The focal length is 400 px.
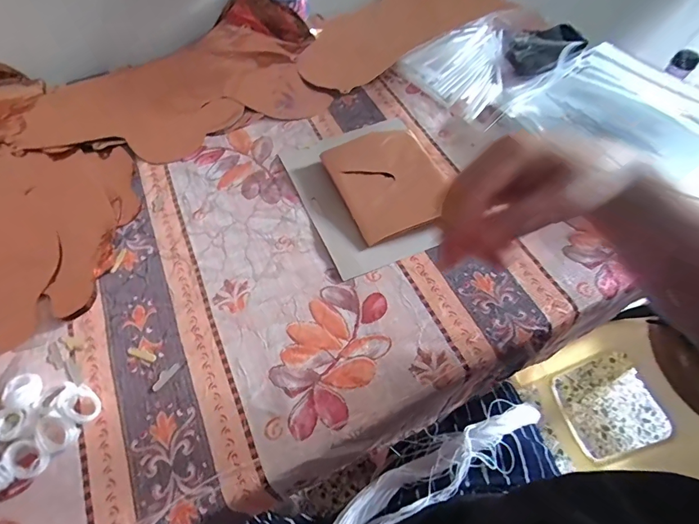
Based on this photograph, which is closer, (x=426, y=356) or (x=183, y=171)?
(x=426, y=356)

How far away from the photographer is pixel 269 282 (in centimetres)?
39.1

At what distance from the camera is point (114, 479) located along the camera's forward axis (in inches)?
11.71

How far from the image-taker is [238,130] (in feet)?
1.63

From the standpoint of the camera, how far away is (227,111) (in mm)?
515

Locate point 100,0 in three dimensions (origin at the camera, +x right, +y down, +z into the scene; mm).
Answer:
(-380, -400, 583)

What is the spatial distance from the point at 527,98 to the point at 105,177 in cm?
51.8

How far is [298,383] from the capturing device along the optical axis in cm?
34.1

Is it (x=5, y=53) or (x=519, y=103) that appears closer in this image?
(x=519, y=103)

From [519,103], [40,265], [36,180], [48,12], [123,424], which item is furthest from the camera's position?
[48,12]

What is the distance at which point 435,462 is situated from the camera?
1.571 ft

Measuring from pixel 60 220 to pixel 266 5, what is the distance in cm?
40.8

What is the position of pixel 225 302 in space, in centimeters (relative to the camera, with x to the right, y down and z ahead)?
(-12.0, 3.9, 37.8)

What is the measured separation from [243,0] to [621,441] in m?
1.22

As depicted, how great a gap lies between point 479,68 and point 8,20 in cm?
70.2

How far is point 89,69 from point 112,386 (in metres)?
0.56

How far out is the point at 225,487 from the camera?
0.30 m

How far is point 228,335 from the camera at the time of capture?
36.1 cm

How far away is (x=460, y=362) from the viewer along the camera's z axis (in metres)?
0.36

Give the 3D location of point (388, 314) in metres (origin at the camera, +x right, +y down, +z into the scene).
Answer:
(0.036, 0.049, 0.377)

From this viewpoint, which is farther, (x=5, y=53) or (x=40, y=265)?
(x=5, y=53)

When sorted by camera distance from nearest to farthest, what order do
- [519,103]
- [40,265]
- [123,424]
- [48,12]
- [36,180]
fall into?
1. [123,424]
2. [40,265]
3. [36,180]
4. [519,103]
5. [48,12]

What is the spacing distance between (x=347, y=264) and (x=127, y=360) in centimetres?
22.0
